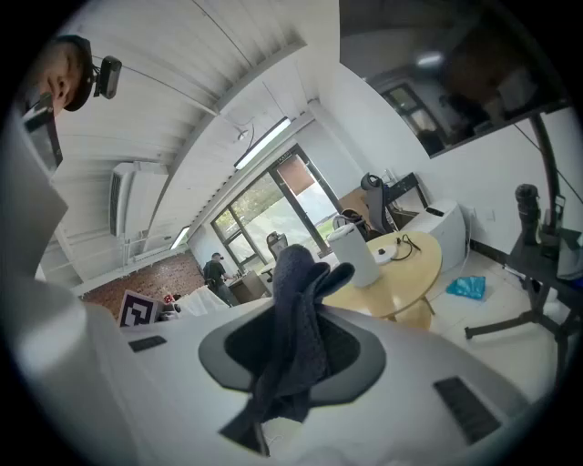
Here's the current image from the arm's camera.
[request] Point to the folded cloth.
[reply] x=293, y=339
